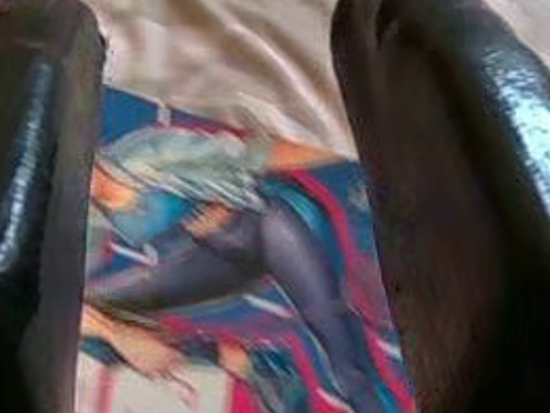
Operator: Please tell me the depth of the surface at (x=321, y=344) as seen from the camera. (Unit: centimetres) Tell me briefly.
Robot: The estimated depth of the surface at (x=321, y=344) from the camera is 29.7 cm.
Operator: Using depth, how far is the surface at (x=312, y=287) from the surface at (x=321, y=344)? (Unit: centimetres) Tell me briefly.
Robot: The straight-line distance between the surface at (x=312, y=287) and the surface at (x=321, y=344) is 2.3 cm.
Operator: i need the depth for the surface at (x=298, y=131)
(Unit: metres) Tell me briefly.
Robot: Seen from the camera, the surface at (x=298, y=131) lies at a depth of 0.365 m.
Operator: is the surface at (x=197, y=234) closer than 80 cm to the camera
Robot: yep
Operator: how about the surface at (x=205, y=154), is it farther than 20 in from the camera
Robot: nope
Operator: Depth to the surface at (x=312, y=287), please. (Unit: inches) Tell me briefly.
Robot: From where the picture was taken, the surface at (x=312, y=287) is about 12.2 in away.
